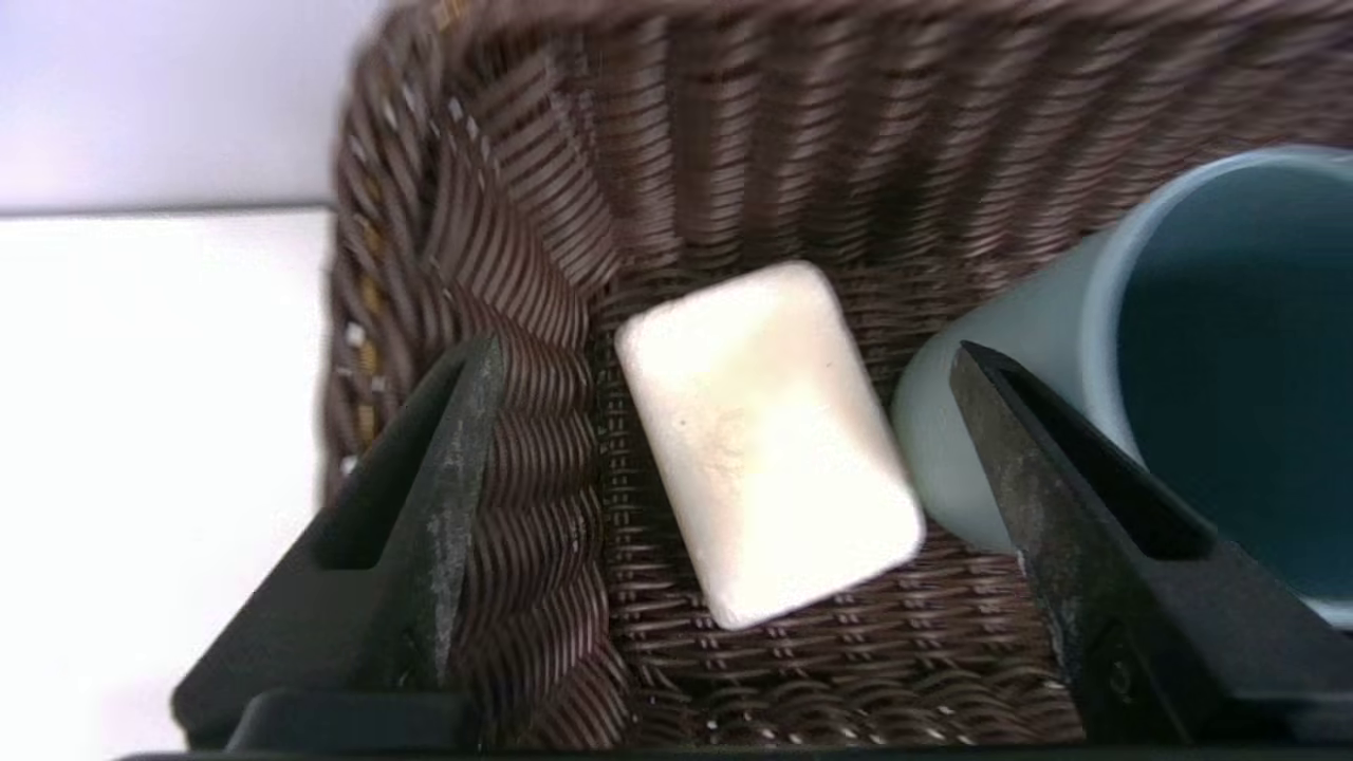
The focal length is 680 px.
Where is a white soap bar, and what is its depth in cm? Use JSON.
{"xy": [796, 505], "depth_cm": 17.5}
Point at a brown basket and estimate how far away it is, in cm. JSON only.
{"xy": [608, 151], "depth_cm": 17.2}
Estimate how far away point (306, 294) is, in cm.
23.7
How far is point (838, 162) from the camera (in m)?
0.18
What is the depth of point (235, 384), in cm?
23.0
